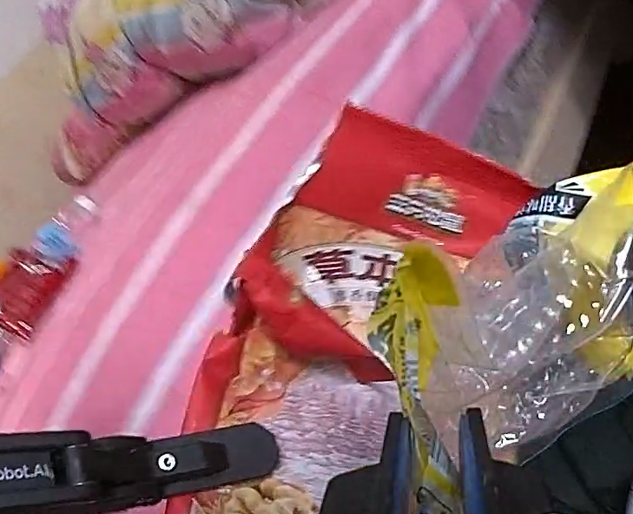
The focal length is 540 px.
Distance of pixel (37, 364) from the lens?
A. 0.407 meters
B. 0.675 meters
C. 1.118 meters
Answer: A. 0.407 meters
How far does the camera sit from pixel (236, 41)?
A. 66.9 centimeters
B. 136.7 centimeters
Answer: A. 66.9 centimeters
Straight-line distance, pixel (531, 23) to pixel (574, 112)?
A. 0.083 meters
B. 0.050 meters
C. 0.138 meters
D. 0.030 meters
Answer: C. 0.138 meters
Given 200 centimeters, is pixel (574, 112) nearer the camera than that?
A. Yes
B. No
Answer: A. Yes
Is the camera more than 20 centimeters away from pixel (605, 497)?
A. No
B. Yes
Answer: B. Yes
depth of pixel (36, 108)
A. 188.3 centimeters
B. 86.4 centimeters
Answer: A. 188.3 centimeters
